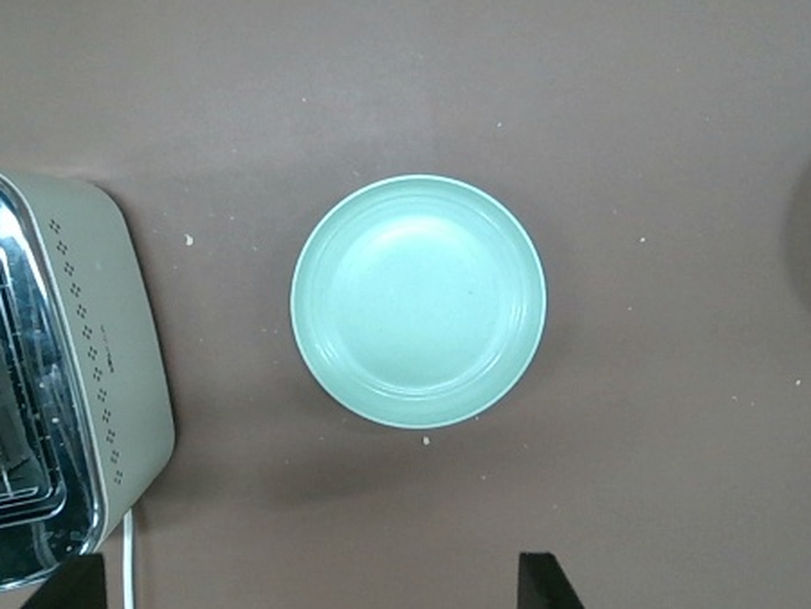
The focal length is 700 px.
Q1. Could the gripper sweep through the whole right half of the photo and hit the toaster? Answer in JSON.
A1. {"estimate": "no"}

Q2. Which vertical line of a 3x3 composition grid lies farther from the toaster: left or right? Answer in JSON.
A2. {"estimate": "right"}

